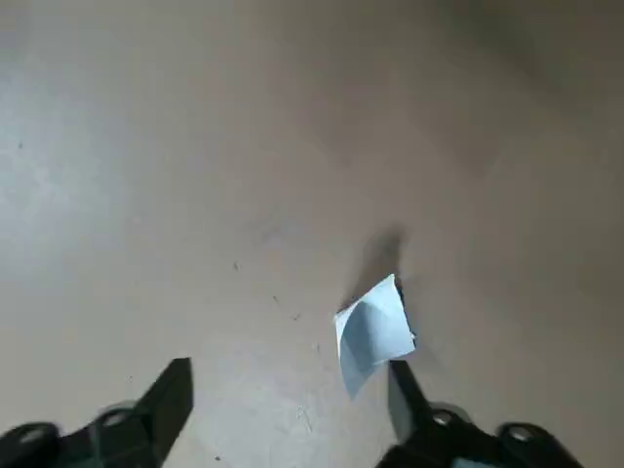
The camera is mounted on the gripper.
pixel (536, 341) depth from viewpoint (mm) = 243
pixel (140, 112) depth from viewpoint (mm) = 252
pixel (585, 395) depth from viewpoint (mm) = 245
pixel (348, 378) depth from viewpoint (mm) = 261
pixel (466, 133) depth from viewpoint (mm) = 223
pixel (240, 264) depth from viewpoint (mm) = 264
